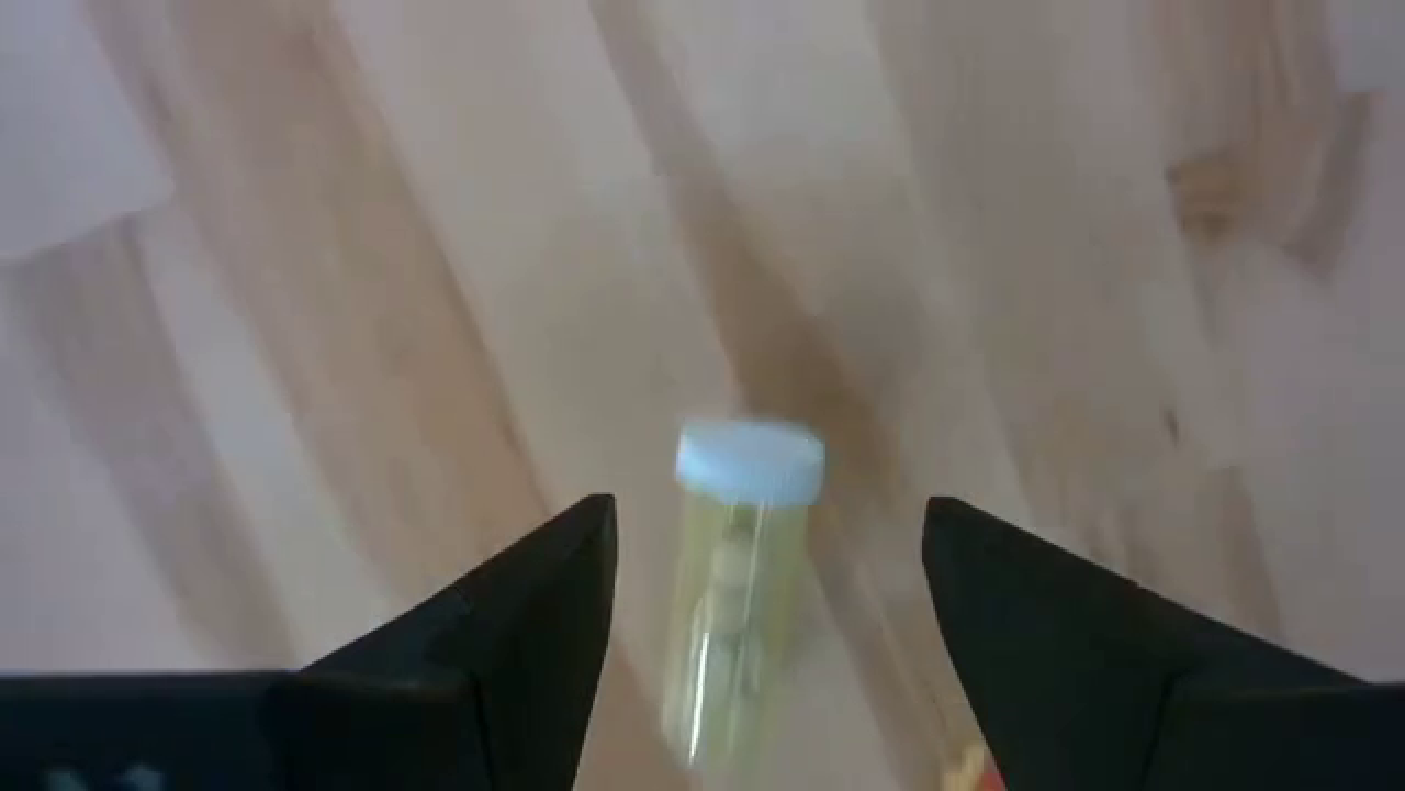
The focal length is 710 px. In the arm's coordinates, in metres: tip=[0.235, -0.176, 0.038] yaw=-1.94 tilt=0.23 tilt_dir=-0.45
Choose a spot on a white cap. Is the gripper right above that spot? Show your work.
White cap: at (751, 462)
Where the gripper would land: (760, 488)
Error right in the image: about -0.002 m
Error up in the image: about 0.005 m
Image right, in the arm's axes = (cos(yaw), sin(yaw)) = (cos(-1.94), sin(-1.94)) = (-0.361, -0.933)
Image up, in the arm's axes = (-sin(yaw), cos(yaw)) = (0.933, -0.361)
Move = error right * image right + error up * image up = -0.002 * (-0.361, -0.933) + 0.005 * (0.933, -0.361) = (0.005, 0.000) m
Target = tip + move = (0.235, -0.176) + (0.005, 0.000) = (0.240, -0.176) m
Length of the move = sqrt(0.005^2 + 0.000^2) = 0.005 m
Lined up (within 0.02 m)? 0.005 < 0.02, so yes
